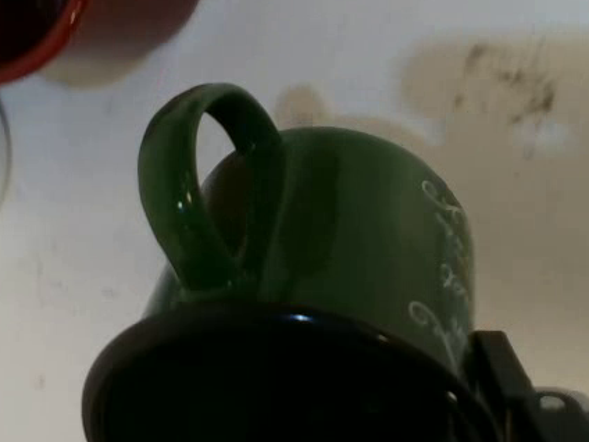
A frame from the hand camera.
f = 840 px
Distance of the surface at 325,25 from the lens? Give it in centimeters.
32.2 cm
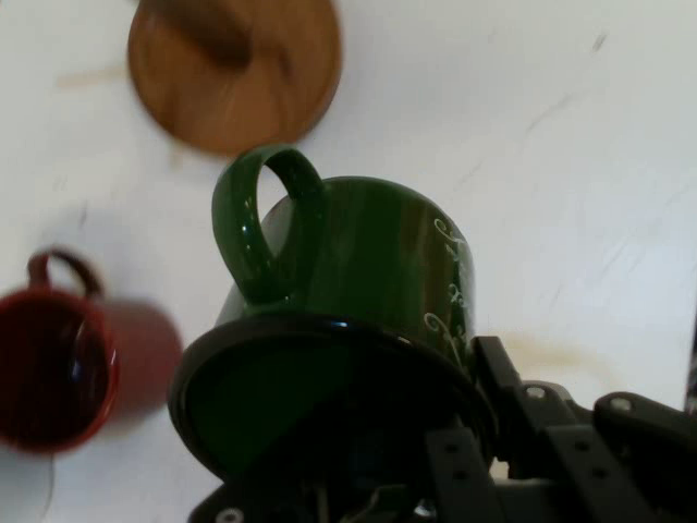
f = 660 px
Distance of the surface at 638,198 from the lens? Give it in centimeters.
38.4 cm
